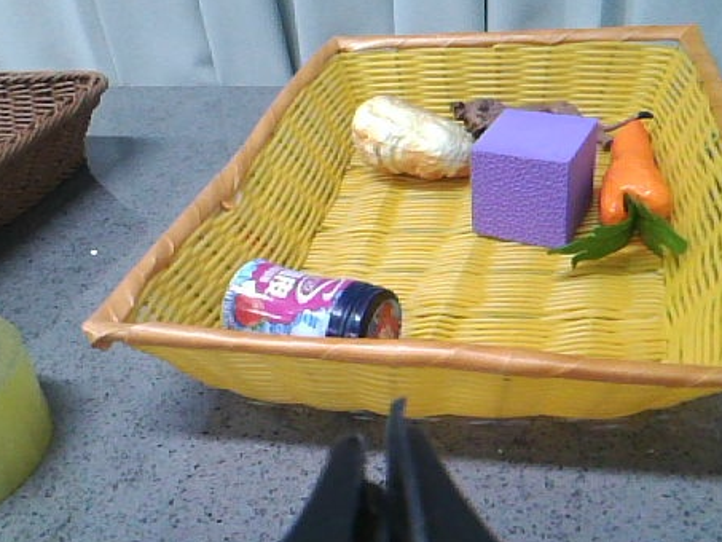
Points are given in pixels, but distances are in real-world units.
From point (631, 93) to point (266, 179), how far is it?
0.956ft

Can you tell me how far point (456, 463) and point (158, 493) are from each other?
0.132 metres

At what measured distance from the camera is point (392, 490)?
0.315ft

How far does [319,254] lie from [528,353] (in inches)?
8.68

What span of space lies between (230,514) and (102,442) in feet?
0.282

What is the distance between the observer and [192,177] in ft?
2.073

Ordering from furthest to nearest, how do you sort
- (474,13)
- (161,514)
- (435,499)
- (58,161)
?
(474,13), (58,161), (161,514), (435,499)

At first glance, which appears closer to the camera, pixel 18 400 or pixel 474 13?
pixel 18 400

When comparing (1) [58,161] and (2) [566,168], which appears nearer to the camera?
(2) [566,168]

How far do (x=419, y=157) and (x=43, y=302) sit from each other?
0.843 ft

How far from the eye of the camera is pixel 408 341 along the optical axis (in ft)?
1.018

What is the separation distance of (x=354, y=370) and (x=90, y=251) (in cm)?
29.3

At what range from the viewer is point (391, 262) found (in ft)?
1.572

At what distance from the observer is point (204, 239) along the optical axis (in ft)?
1.412

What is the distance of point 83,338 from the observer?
1.489ft

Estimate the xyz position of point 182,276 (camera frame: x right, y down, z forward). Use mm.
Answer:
(-91, 3, 403)

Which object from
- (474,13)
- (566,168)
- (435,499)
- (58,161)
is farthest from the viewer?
(474,13)

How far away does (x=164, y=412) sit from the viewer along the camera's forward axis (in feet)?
1.289

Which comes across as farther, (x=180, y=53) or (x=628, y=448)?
(x=180, y=53)

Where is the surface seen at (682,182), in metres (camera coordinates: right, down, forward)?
(0.187, -0.051, 0.457)

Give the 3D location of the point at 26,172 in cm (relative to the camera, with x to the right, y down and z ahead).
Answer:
(-24.1, -7.1, 57.2)

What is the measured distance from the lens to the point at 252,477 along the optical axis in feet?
1.145

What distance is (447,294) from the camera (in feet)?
1.441
